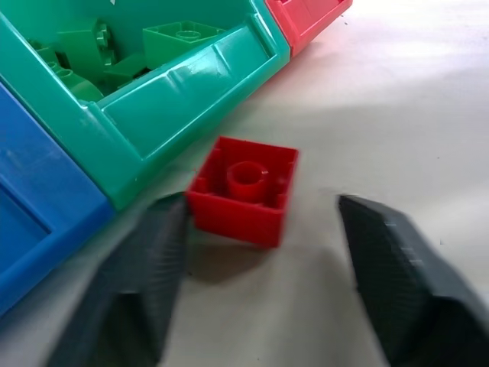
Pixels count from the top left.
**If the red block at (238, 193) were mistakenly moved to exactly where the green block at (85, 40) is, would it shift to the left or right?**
Left

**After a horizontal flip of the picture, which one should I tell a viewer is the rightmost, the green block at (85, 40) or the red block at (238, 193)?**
The green block

